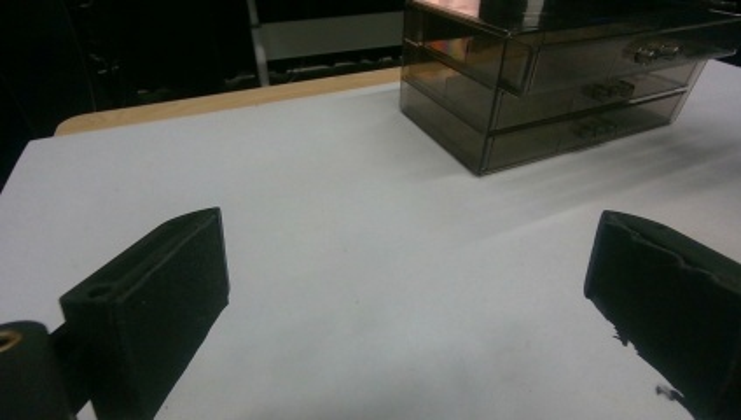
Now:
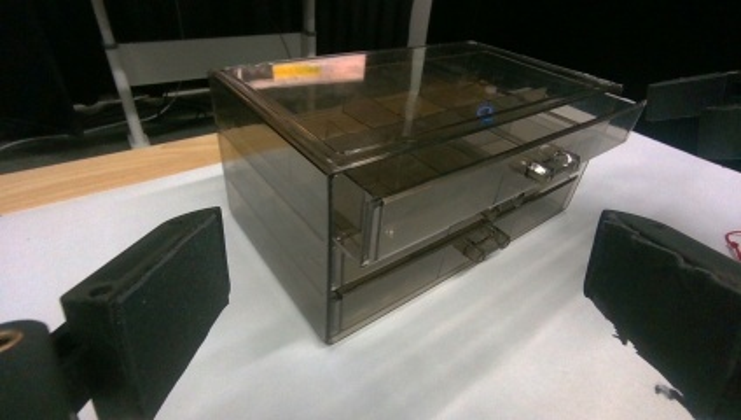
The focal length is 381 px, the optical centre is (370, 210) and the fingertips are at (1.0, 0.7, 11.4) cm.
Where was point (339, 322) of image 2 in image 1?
[488, 159]
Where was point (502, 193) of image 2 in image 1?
[614, 69]
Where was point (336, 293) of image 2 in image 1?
[491, 133]
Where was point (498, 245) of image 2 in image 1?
[607, 133]
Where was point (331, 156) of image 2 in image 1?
[506, 29]
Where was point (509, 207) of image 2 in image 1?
[619, 101]
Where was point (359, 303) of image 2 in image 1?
[503, 149]
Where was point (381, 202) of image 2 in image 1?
[537, 49]
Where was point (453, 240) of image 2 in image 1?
[572, 120]
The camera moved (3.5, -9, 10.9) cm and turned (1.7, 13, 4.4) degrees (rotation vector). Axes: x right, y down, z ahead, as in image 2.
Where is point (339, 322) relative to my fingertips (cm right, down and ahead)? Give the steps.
In image 1: (488, 159)
Lens distortion: small
Corrected for the turn = (488, 159) rotated by (-1.7, -13, -4.4) degrees = (394, 167)
Parallax in y = 167 - 322 = -155 px
Pixels from centre = 167 - 210 = -43 px
Depth = (focal length × move down - pixels from centre × move ahead) / parallax = (381 × (-9) - (-43) × 10.9) / (-155) = (-3429 - (-468.7)) / (-155) = -2960.3 / (-155) = 19.1 cm
Right of the camera = (x - centre x) × depth / focal length = (339 - 370) × 19.1 / 381 = -1.6 cm
Down from the camera = (y - centre y) × depth / focal length = (322 - 210) × 19.1 / 381 = 5.6 cm
Offset = (right, down, depth) - fingertips = (-1.6, 5.6, 19.1) - (1.0, 0.7, 11.4) = (-2.6, 4.9, 7.7) cm
Would closing now pinch that exact spot? no
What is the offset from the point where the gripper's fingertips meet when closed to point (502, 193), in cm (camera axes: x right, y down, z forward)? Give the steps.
In image 1: (614, 69)
Lens distortion: small
Corrected for the turn = (614, 69) rotated by (-1.7, -13, -4.4) degrees = (495, 82)
Parallax in y = 82 - 193 = -111 px
Pixels from centre = 82 - 210 = -128 px
Depth = (focal length × move down - pixels from centre × move ahead) / parallax = (381 × (-9) - (-128) × 10.9) / (-111) = (-3429 - (-1395.2)) / (-111) = -2033.8 / (-111) = 18.3 cm
Right of the camera = (x - centre x) × depth / focal length = (502 - 370) × 18.3 / 381 = 6.3 cm
Down from the camera = (y - centre y) × depth / focal length = (193 - 210) × 18.3 / 381 = -0.8 cm
Offset = (right, down, depth) - fingertips = (6.3, -0.8, 18.3) - (1.0, 0.7, 11.4) = (5.3, -1.5, 6.9) cm
Would closing now pinch that exact spot? no
